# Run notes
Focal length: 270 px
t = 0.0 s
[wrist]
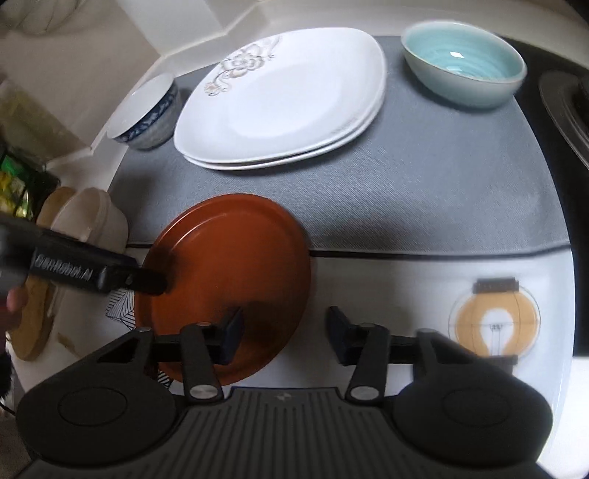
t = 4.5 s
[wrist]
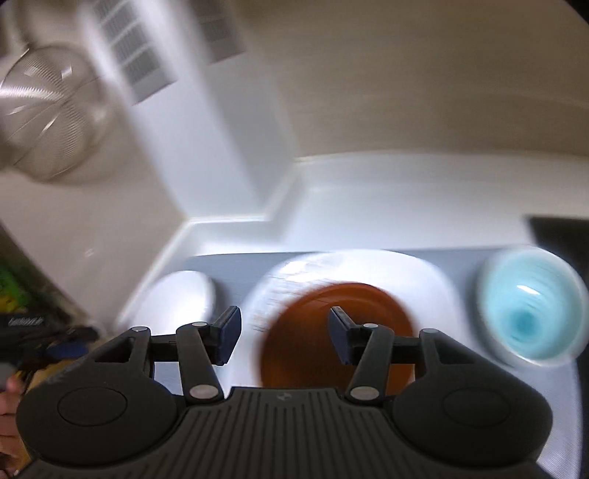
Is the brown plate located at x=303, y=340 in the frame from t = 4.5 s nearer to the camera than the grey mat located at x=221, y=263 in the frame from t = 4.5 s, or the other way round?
The brown plate is in front.

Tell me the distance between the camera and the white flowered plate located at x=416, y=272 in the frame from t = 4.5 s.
It's roughly 24.7 centimeters from the lens.

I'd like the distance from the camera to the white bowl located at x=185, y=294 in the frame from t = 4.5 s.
Approximately 30.8 centimeters.

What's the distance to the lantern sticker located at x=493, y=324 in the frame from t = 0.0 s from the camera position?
I'd say 12.4 centimeters.

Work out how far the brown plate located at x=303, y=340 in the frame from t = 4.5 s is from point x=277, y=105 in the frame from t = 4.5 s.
approx 33.6 centimeters

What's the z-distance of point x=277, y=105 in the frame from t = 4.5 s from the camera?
It's 38.2 centimeters away.

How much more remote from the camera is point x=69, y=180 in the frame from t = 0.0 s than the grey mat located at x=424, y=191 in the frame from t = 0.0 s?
By about 23.9 centimeters.

